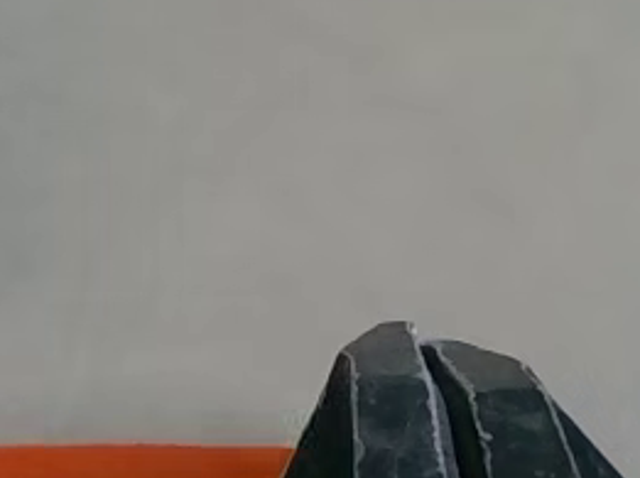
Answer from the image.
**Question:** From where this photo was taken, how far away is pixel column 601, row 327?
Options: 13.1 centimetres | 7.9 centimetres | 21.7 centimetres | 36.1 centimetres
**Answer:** 13.1 centimetres

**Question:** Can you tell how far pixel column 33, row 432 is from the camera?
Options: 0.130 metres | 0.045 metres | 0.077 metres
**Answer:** 0.130 metres

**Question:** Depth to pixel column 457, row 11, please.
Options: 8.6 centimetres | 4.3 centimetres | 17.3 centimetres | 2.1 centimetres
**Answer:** 17.3 centimetres

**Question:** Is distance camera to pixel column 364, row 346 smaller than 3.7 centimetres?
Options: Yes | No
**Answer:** No

